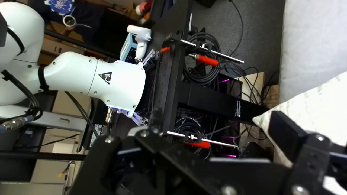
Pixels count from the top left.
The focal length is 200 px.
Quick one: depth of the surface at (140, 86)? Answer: Maybe 58.1 centimeters.
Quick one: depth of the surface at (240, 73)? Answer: Maybe 129.0 centimeters.
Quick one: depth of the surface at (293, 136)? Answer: Maybe 12.7 centimeters.
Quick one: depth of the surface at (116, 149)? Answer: Maybe 10.2 centimeters.
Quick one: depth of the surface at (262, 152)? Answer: Maybe 83.0 centimeters.
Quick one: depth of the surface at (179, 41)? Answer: Maybe 50.4 centimeters.
